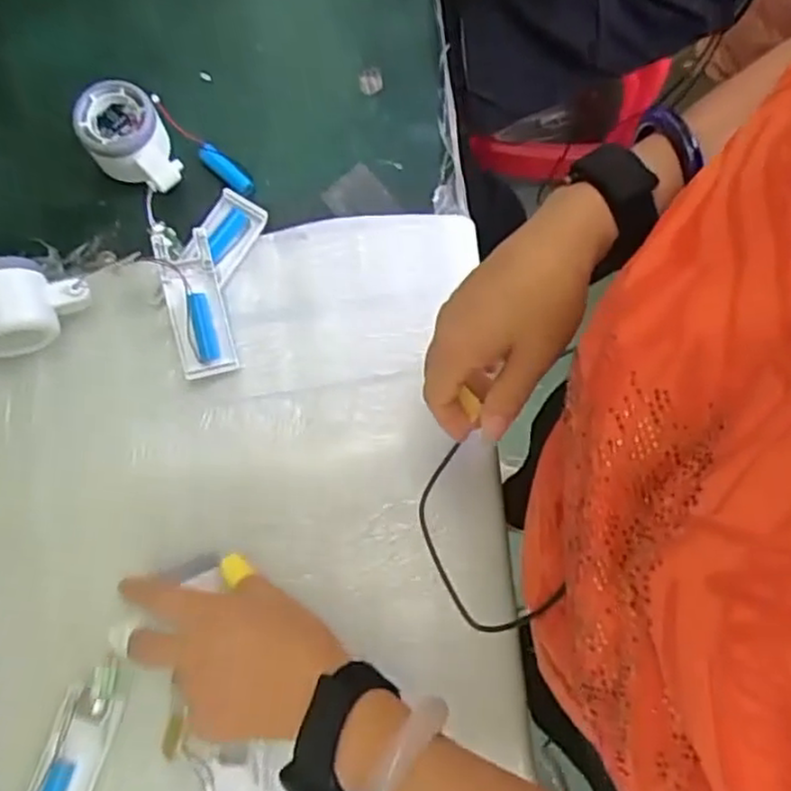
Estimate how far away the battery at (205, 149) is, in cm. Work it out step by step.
Opposite edges: (151, 100), (254, 193)
Actual size ≈ 10.8 cm
Size in the image = √((254 - 151)² + (193 - 100)²) = 139 px
Focal length ≈ 710 px
Distance = focal length × actual size / size in the image = 710 × 10.8 / 139 = 55.2 cm
